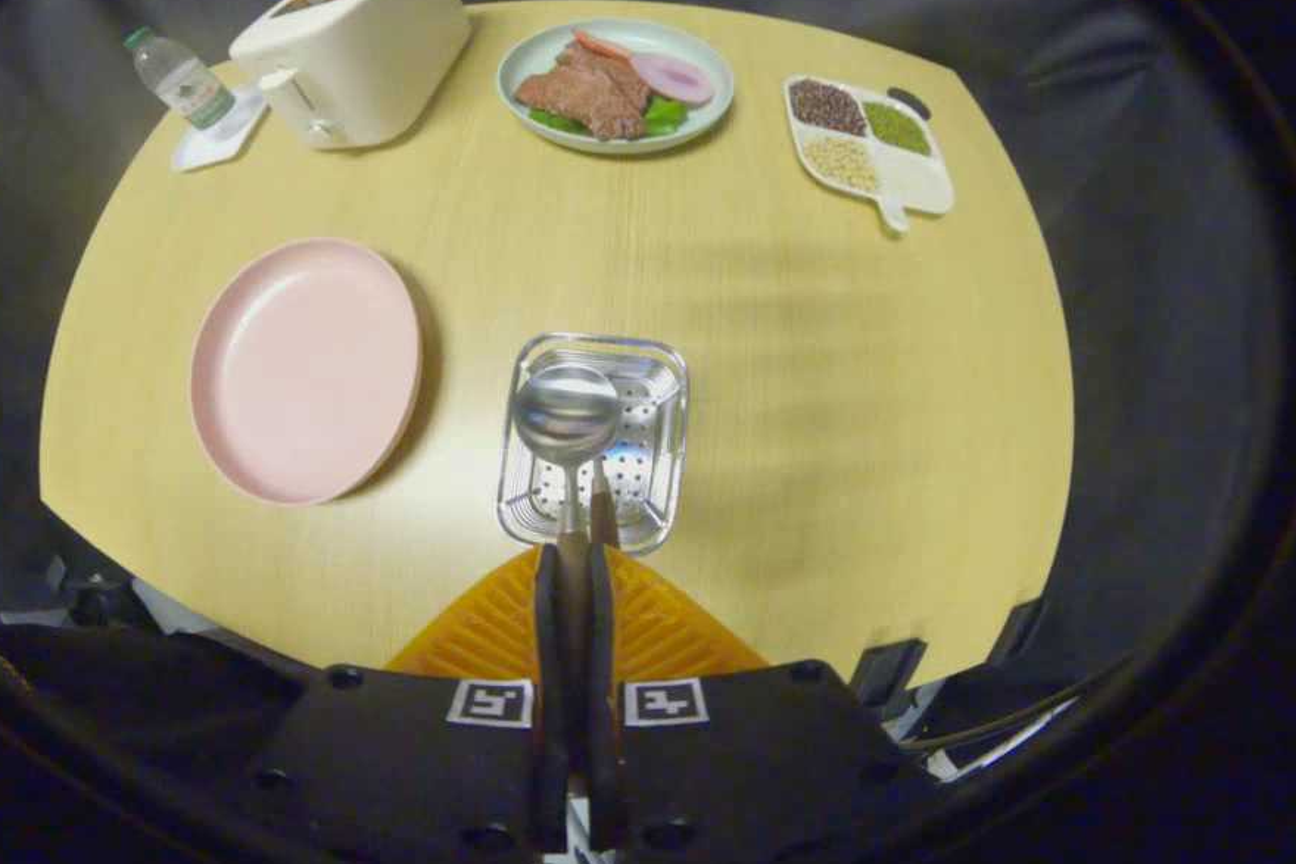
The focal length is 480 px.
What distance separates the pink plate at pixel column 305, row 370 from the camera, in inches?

12.5 inches

